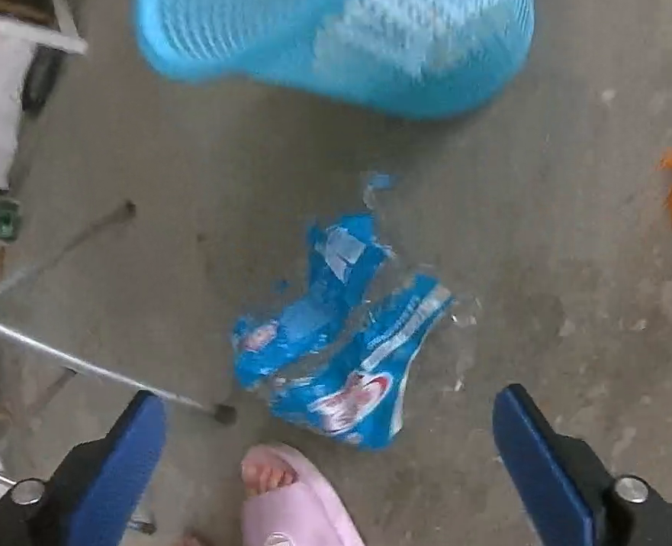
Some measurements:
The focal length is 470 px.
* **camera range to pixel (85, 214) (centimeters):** 77.8
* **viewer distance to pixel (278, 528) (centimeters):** 37.0
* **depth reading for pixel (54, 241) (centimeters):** 90.1
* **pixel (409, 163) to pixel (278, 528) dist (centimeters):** 32.7
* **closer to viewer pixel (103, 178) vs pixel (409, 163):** pixel (409, 163)
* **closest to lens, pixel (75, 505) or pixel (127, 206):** pixel (75, 505)
